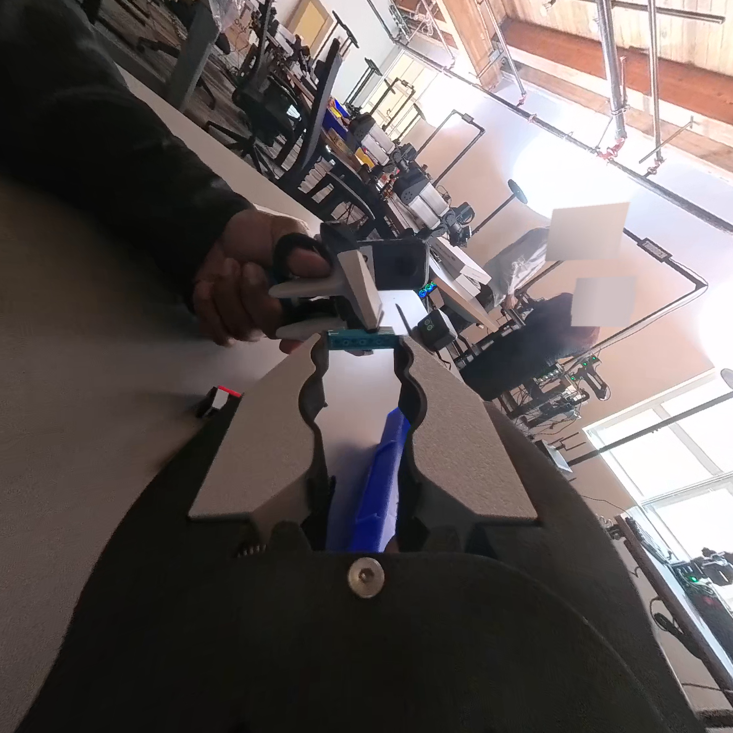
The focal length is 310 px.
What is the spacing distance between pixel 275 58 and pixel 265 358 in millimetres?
4149

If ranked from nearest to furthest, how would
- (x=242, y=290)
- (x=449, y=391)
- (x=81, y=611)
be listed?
(x=81, y=611), (x=449, y=391), (x=242, y=290)

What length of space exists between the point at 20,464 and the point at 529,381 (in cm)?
311.5

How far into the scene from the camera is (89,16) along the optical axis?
213.3 cm

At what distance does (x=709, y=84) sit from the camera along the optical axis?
2.733m

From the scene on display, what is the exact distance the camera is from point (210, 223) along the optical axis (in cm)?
24.3

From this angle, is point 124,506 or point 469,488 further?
point 124,506

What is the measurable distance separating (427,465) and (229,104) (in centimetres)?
458.9

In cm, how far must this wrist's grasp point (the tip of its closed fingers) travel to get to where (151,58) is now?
390.4

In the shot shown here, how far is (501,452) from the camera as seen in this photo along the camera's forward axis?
0.078m

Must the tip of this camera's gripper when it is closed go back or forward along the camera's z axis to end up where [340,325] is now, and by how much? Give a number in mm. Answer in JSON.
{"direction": "forward", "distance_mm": 45}

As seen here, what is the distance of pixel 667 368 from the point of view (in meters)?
2.973

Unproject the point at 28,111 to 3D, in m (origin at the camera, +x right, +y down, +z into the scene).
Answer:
(-0.227, -0.172, 0.207)

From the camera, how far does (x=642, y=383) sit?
10.094ft

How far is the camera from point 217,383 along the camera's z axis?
234 millimetres

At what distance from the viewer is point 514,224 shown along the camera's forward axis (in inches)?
165.16

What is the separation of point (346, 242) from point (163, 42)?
4.167 m

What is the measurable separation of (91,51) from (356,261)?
26.9cm

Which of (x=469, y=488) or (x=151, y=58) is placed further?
(x=151, y=58)

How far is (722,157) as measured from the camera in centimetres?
287.4

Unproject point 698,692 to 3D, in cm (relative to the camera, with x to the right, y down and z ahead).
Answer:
(253.7, 248.7, 234.7)

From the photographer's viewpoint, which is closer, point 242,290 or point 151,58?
point 242,290

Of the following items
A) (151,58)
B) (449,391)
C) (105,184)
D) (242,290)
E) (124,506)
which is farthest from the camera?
(151,58)

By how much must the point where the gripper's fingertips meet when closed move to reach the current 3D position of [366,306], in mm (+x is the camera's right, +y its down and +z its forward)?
(1, -16, 4)

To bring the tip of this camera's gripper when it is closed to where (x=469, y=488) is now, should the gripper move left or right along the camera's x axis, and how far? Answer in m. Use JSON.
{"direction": "right", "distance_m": 0.025}

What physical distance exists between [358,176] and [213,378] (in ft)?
5.677

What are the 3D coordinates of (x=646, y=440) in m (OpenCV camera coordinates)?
(2.729, 0.723, 2.993)
